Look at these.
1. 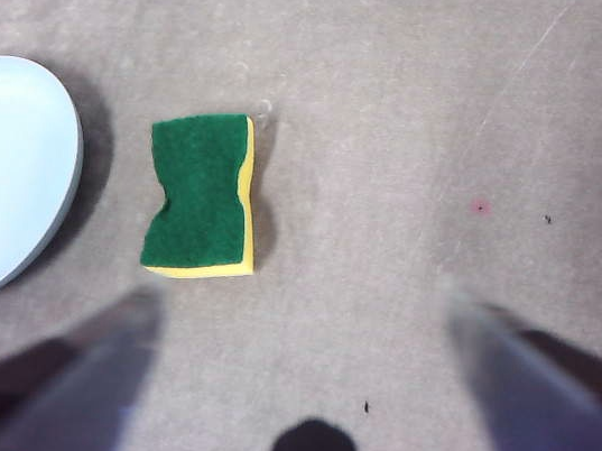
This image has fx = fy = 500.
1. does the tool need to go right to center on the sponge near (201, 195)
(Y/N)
N
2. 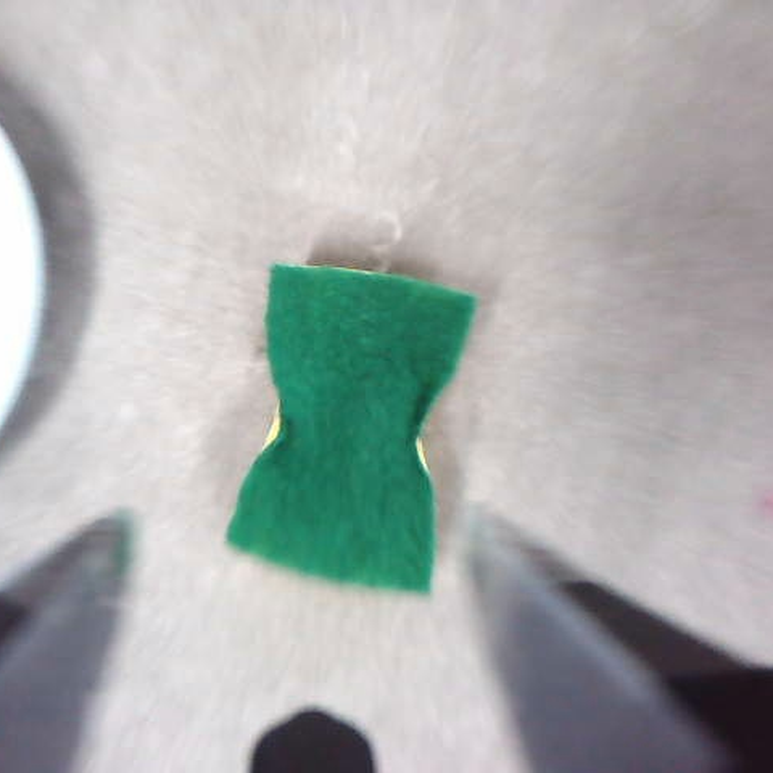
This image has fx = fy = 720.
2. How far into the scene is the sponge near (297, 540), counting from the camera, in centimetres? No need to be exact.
23 centimetres
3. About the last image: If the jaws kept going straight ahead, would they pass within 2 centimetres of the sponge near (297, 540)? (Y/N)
N
